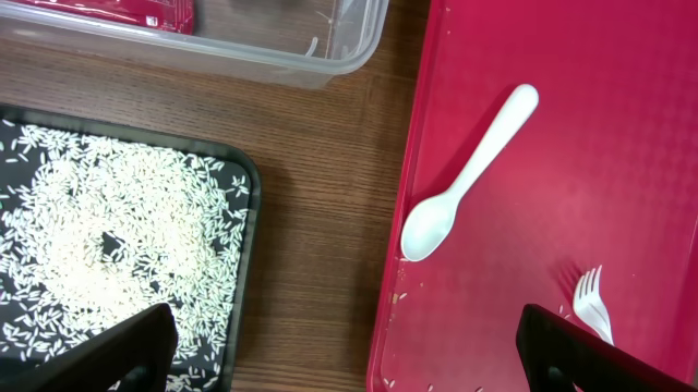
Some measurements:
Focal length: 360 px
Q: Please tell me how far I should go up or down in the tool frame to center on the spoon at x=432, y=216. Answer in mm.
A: 55 mm down
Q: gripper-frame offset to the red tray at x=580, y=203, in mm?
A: 191 mm right, 60 mm down, 188 mm forward
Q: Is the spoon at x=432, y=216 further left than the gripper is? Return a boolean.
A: false
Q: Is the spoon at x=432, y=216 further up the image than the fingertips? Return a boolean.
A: true
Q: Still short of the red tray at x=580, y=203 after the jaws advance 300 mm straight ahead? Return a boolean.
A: false
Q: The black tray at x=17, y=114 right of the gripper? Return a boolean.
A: false
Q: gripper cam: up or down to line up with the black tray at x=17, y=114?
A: up
